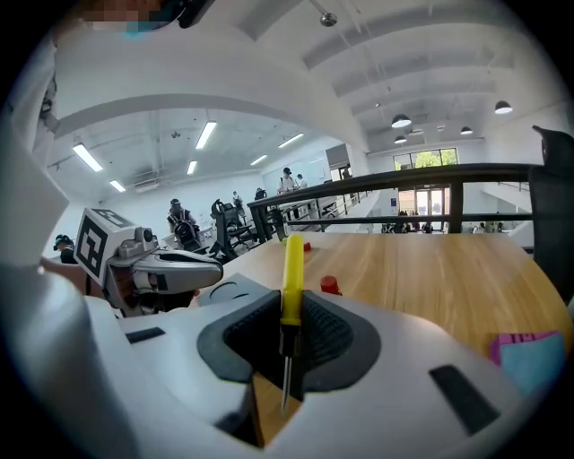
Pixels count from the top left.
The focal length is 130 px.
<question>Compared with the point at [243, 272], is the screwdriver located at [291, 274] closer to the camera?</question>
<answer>Yep.</answer>
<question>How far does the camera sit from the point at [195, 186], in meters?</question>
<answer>Estimated at 5.083 meters.</answer>
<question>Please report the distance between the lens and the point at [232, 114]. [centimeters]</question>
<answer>297.1 centimeters.</answer>
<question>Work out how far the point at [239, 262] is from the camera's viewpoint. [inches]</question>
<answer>25.8 inches from the camera.</answer>
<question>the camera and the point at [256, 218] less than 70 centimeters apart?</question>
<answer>Nope.</answer>
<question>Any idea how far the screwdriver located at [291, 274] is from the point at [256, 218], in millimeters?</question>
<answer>Roughly 1369 millimeters in a straight line.</answer>
